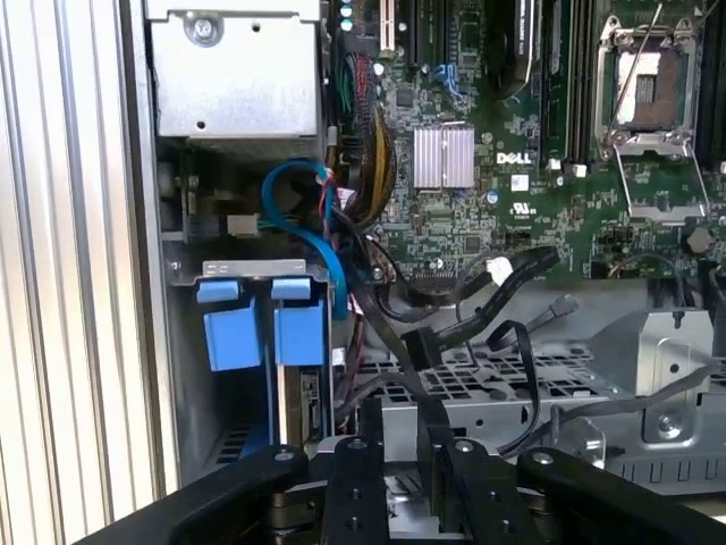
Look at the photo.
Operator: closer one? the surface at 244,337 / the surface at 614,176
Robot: the surface at 244,337
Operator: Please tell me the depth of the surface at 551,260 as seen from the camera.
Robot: 34.1 centimetres
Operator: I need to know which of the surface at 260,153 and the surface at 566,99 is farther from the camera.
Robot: the surface at 566,99
